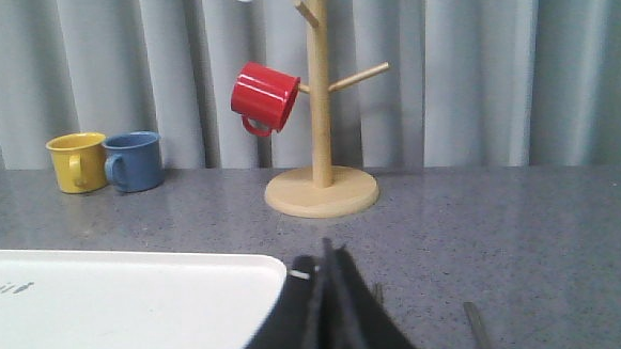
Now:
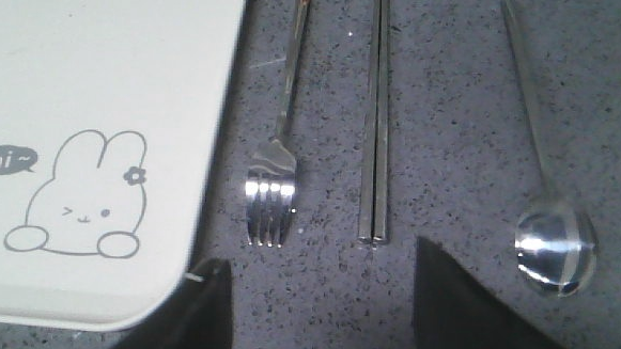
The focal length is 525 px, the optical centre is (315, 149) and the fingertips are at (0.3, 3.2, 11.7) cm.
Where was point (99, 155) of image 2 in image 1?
out of view
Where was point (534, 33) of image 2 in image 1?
[490, 325]
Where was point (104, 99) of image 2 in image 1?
out of view
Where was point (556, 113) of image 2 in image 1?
out of view
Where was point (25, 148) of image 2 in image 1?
out of view
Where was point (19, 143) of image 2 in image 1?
out of view
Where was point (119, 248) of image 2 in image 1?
out of view
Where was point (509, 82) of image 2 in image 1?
out of view
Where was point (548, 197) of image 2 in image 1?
out of view
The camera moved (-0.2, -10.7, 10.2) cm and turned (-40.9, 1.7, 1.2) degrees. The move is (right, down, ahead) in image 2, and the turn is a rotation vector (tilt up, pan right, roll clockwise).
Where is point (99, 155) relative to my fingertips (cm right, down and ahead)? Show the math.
Match in image 1: out of view, so can't triangulate
Depth: about 28.1 cm
Right of the camera: about -11.4 cm
Down from the camera: about 0.3 cm
From the fingertips = (right, down, depth) - fingertips = (-11.4, 0.3, 28.1) - (0.3, 3.2, 11.7) = (-11.7, -2.9, 16.4) cm
Is that point where the fingertips would close? no
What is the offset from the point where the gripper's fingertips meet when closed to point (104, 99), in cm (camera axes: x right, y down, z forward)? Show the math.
Match in image 1: out of view, so can't triangulate
Depth: about 29.9 cm
Right of the camera = (x - centre x) * depth / focal length = (104 - 315) * 29.9 / 525 = -12.0 cm
Down from the camera = (y - centre y) * depth / focal length = (99 - 149) * 29.9 / 525 = -2.8 cm
From the fingertips = (right, down, depth) - fingertips = (-12.0, -2.8, 29.9) - (0.3, 3.2, 11.7) = (-12.3, -6.0, 18.2) cm
Is that point where the fingertips would close? no
